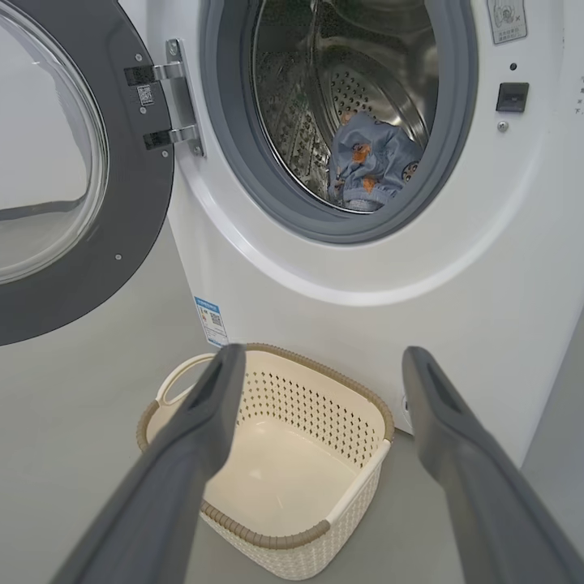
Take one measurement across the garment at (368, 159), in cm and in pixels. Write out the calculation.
Physical span ≈ 12.1 cm
Edges: (336, 195), (397, 128)
Apparent span = √((397 − 336)² + (195 − 128)²) = 91 px
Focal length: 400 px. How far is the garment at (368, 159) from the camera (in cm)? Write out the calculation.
Depth = focal length × physical span / apparent span = 400 × 12.1 / 91 = 53.2 cm
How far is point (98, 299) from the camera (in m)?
0.51
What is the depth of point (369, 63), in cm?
67.3
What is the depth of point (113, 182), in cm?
47.1
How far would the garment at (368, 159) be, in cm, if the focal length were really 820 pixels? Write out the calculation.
Depth = focal length × physical span / apparent span = 820 × 12.1 / 91 = 109.0 cm
